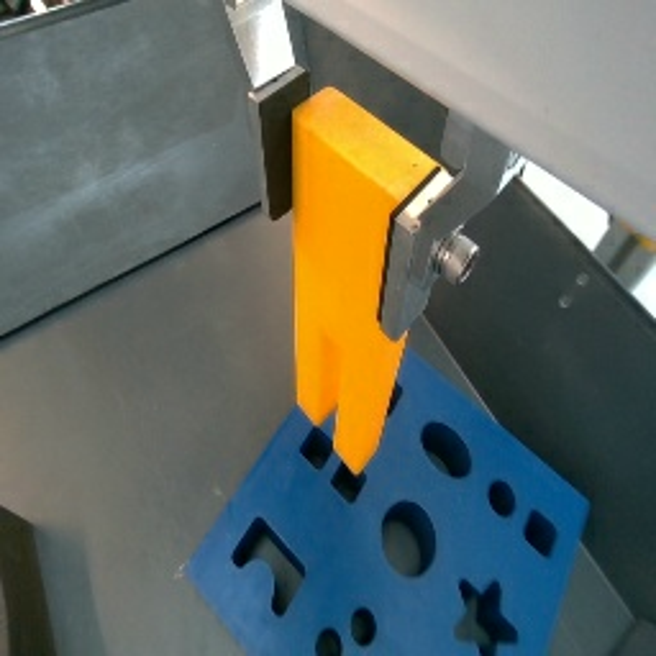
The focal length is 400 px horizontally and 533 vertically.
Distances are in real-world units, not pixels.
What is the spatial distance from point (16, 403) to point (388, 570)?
1.229 feet

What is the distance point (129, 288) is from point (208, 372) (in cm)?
13.0

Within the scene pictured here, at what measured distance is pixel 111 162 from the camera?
443 millimetres

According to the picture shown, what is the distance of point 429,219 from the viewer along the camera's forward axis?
0.360ft

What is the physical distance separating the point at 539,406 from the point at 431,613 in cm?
17.6

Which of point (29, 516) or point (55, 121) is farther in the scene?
point (55, 121)

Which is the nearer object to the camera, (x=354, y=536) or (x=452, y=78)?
(x=452, y=78)

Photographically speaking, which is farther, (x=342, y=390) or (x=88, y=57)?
(x=88, y=57)

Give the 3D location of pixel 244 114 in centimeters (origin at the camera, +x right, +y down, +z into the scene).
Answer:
(-9.4, -20.0, 49.6)

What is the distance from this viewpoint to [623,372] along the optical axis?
0.303 m

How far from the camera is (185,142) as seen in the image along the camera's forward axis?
471mm

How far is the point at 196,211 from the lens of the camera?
1.580ft

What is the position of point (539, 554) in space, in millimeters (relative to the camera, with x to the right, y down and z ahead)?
(168, 131, 305)

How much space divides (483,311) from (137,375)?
1.160ft

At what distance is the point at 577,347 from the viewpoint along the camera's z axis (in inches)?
12.87

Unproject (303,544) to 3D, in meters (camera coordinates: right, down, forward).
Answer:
(-0.013, 0.123, 0.303)

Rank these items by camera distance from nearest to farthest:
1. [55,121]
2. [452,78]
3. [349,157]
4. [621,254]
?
[452,78], [349,157], [621,254], [55,121]

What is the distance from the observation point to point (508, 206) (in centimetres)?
34.9

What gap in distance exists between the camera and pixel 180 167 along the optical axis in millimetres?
471

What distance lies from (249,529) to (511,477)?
0.215 meters

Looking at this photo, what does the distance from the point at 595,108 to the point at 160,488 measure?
38.3 cm

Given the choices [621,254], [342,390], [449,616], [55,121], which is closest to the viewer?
[342,390]

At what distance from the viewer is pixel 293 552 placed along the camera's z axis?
30.0 cm
